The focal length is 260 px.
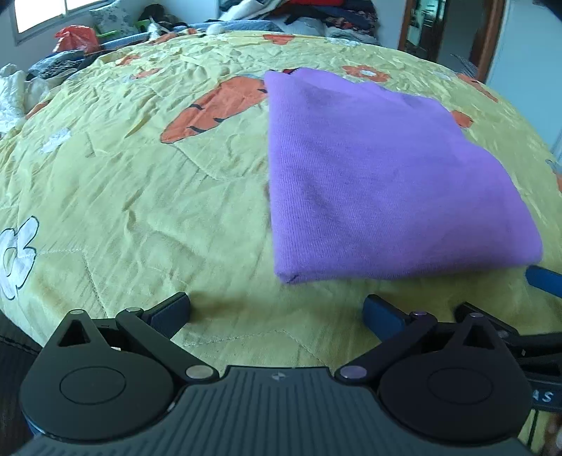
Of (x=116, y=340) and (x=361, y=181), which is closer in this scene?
(x=116, y=340)

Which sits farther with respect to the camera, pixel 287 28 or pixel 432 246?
pixel 287 28

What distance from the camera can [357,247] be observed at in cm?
14.4

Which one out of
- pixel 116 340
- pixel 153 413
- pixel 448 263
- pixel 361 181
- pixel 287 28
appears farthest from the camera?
pixel 287 28

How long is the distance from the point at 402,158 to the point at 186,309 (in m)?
0.192

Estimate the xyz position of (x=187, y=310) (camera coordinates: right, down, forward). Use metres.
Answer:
(-0.049, 0.041, 0.131)

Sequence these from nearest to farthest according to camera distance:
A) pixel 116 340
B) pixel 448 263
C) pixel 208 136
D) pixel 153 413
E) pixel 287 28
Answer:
pixel 153 413 → pixel 116 340 → pixel 448 263 → pixel 208 136 → pixel 287 28

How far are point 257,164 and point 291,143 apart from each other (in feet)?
0.137

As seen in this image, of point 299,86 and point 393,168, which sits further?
point 299,86

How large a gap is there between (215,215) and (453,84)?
0.653 meters

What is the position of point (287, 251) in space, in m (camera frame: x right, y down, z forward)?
(0.005, 0.009, 0.135)

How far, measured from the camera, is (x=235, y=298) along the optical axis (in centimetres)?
14.5

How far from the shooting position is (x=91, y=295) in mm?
141

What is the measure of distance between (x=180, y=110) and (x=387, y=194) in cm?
26.1

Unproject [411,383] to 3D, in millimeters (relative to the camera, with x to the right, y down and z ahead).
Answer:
(34, 38, 52)

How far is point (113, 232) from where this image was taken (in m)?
0.171

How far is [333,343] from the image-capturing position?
0.129m

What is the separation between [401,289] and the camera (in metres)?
0.147

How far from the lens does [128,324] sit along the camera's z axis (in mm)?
75

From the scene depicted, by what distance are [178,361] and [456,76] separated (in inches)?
33.45

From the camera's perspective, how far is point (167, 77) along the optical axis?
0.367 meters

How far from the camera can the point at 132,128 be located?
0.861 feet

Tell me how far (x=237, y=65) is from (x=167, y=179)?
323mm
